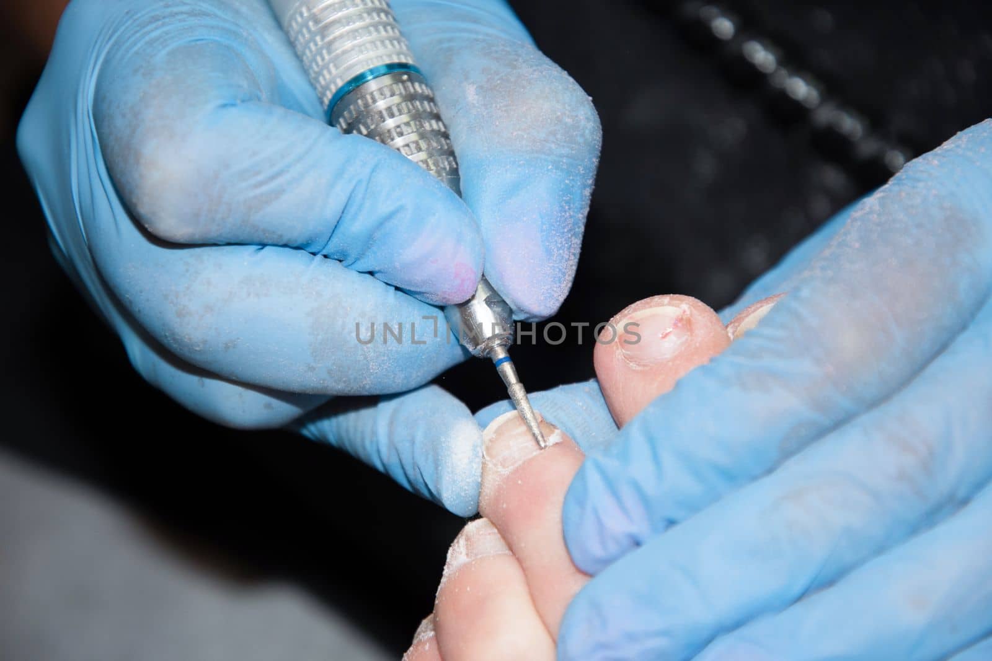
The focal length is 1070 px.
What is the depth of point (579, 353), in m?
0.271
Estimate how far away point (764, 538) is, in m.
0.156
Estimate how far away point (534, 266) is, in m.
0.187
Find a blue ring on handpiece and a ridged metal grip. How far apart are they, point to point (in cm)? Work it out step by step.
Blue ring on handpiece: pixel (365, 79), depth ≈ 18.7 cm
Ridged metal grip: pixel (402, 122), depth ≈ 18.9 cm
Gap in the image plane ≈ 0.9 cm
Depth gap = 18.9 - 18.7 = 0.2 cm
Straight-line distance = √(gap in the image plane² + depth gap²) = √(0.9² + 0.2²) = 0.9 cm
